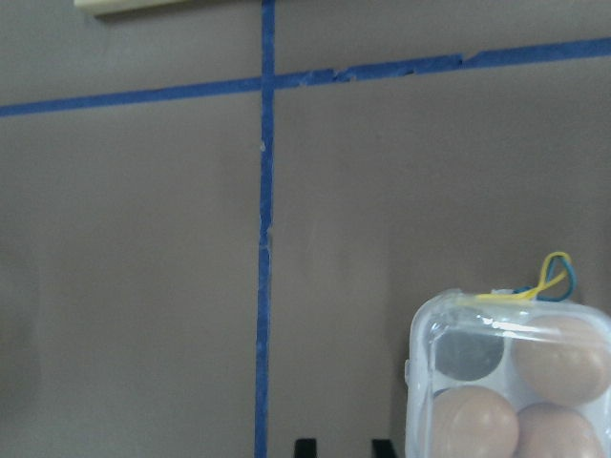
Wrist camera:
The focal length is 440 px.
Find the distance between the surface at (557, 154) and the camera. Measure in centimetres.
25.1 centimetres.
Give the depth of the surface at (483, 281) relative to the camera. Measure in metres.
0.265 metres.
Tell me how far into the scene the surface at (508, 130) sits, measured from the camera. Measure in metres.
0.260 metres.
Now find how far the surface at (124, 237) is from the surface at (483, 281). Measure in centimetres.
26.8 centimetres.
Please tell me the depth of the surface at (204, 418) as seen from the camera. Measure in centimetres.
33.1 centimetres.
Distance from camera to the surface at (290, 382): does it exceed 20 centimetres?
Yep.
